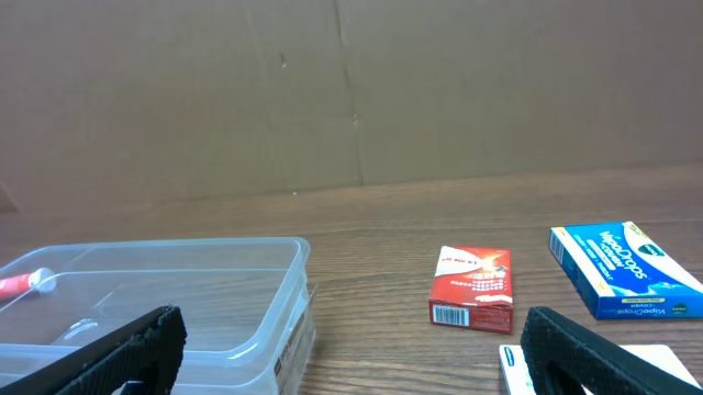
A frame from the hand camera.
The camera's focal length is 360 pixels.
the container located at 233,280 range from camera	357mm
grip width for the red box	67mm
